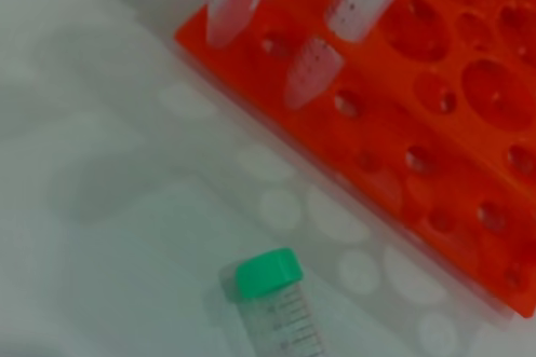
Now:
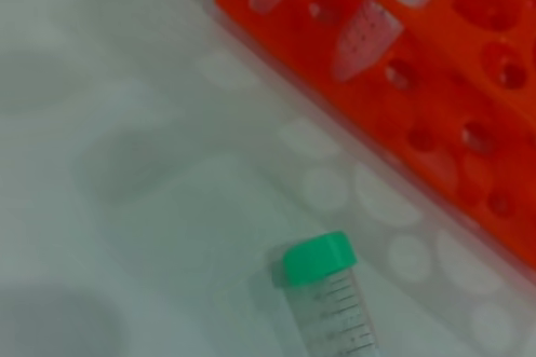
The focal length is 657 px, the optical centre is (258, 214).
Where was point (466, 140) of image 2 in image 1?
[410, 163]
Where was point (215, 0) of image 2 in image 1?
[175, 37]
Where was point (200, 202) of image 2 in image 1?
[162, 222]
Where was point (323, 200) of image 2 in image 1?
[278, 219]
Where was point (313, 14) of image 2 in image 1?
[267, 49]
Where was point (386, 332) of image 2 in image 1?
[339, 341]
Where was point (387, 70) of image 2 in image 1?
[335, 99]
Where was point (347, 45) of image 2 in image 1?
[296, 77]
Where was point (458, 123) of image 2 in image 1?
[402, 147]
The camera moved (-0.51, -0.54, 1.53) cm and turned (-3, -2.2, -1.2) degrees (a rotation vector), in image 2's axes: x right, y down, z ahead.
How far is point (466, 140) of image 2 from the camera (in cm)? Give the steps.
Match in image 1: (410, 163)
Lens distortion: small
With the camera's turn undone = (410, 163) rotated by (3, 2.2, 1.2) degrees = (439, 131)
Shift in x = 439 - 466 = -27 px
Pixels from centre = 439 - 258 = 181 px
Depth = (focal length × move right - pixels from centre × move ahead) / shift = (657 × (-0.51) - 181 × 1.53) / (-27) = (-335.07 - 276.93) / (-27) = -612 / (-27) = 22.7 cm
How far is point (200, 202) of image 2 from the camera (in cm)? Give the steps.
Match in image 1: (162, 222)
Lens distortion: small
With the camera's turn undone = (162, 222) rotated by (3, 2.2, 1.2) degrees = (188, 186)
Shift in y = 186 - 202 = -16 px
Pixels from centre = 186 - 214 = -28 px
Depth = (focal length × move down - pixels from centre × move ahead) / shift = (657 × (-0.54) - (-28) × 1.53) / (-16) = (-354.78 - (-42.84)) / (-16) = -311.94 / (-16) = 19.5 cm
